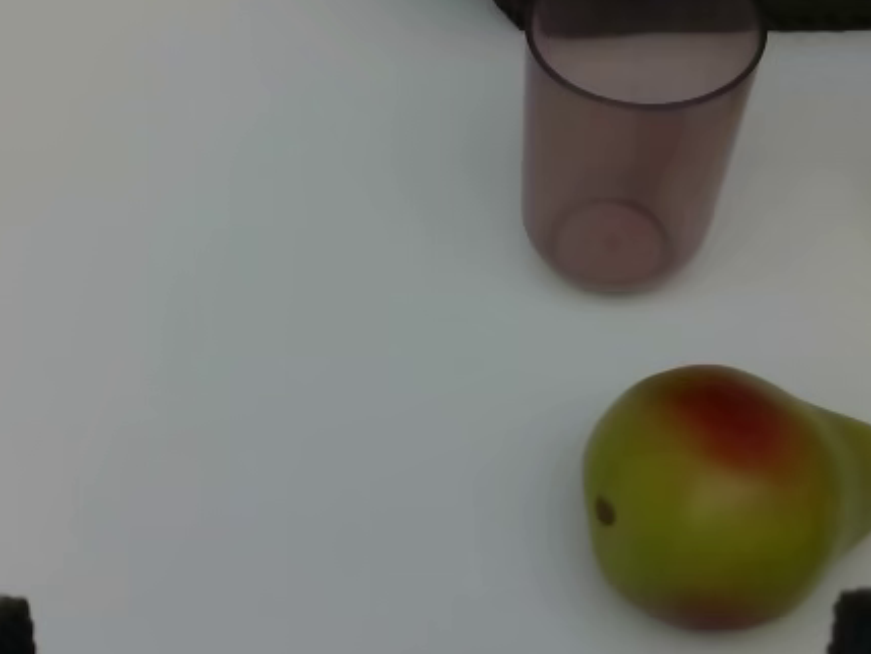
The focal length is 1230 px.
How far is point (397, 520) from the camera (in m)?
0.33
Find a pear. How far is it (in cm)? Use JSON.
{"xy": [729, 487], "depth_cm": 27.6}
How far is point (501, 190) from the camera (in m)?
0.40
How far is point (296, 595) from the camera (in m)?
0.32
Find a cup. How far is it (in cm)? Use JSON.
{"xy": [648, 39], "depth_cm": 34.4}
